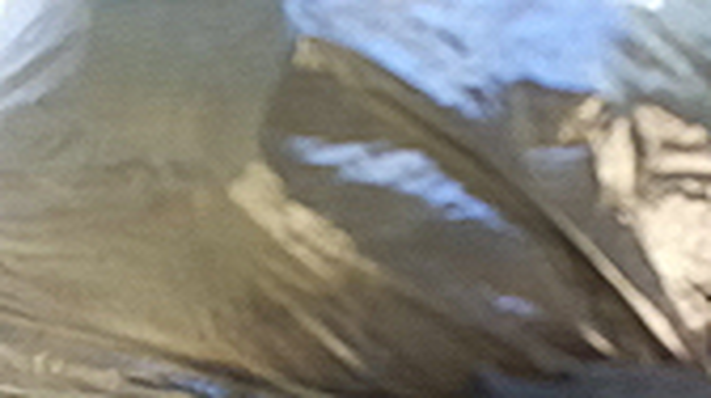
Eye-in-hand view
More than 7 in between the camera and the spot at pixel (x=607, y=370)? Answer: Yep.
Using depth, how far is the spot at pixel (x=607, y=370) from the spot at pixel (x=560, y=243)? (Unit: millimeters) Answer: Roughly 90 mm.
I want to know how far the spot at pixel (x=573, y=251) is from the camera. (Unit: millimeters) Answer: Roughly 265 mm.
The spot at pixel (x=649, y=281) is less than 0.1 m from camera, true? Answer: Nope.
